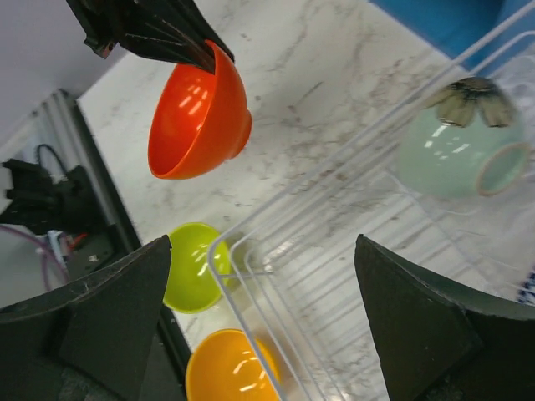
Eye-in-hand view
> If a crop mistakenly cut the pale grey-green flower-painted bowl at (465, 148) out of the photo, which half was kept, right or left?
left
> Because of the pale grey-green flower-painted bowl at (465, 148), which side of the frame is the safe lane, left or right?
left
